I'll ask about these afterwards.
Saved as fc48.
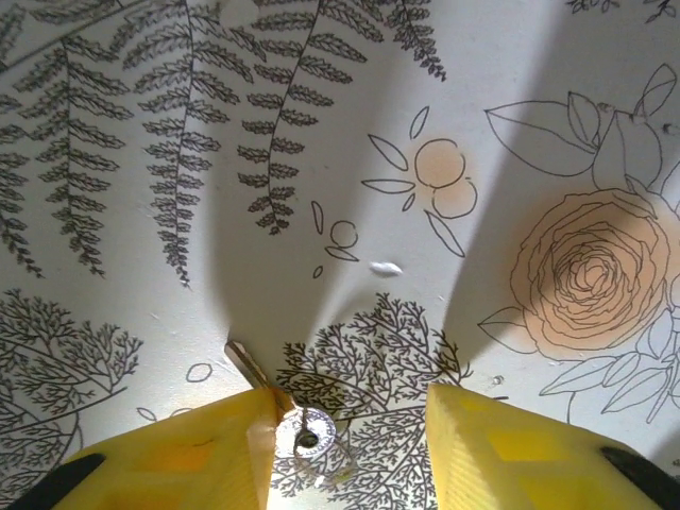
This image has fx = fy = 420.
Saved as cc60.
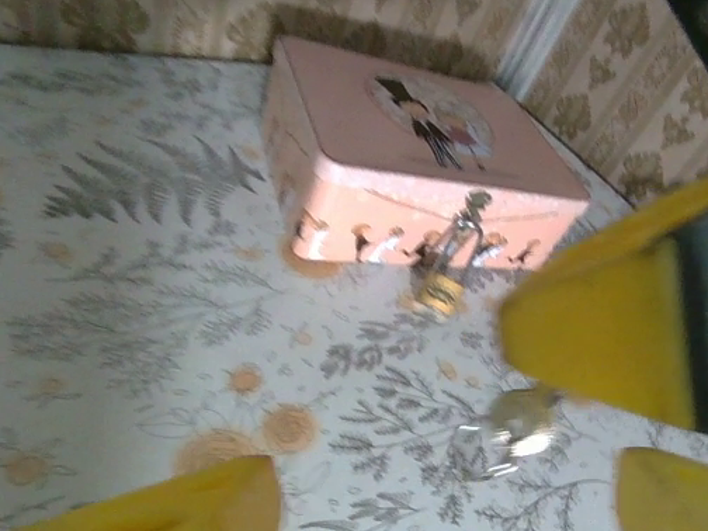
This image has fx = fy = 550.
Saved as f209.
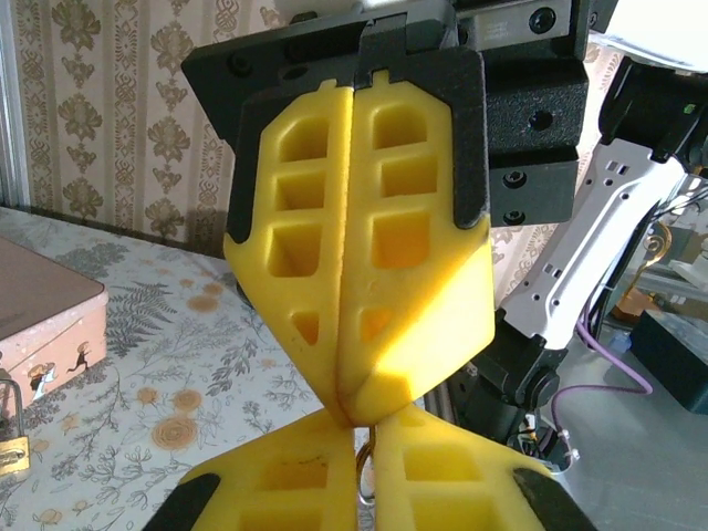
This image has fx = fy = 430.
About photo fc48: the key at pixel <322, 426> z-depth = 10 centimetres.
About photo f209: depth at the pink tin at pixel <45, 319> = 37 centimetres.
